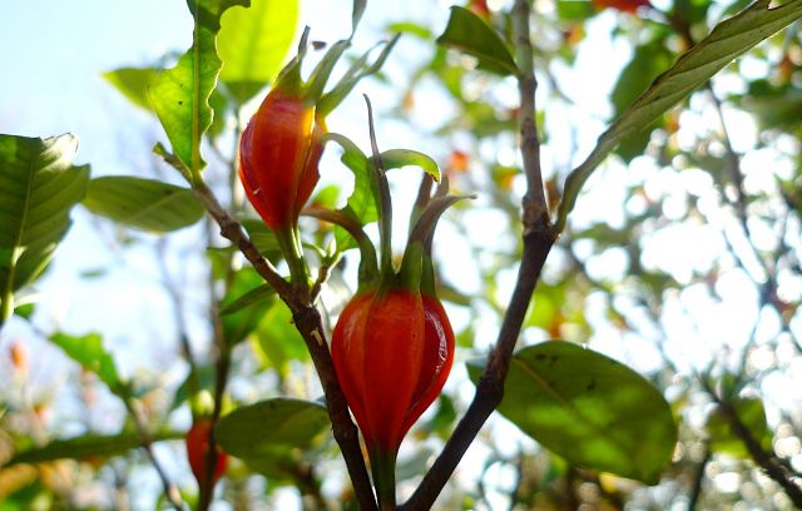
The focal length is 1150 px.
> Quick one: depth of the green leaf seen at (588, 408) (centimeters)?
Close to 19.1 cm.
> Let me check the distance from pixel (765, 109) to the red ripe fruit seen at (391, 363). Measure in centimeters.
Best guess: 17.0 cm.
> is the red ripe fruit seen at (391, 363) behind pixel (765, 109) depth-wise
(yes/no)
No.
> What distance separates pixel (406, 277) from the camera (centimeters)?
Around 15.2 cm.
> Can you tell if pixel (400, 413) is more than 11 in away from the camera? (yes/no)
No.
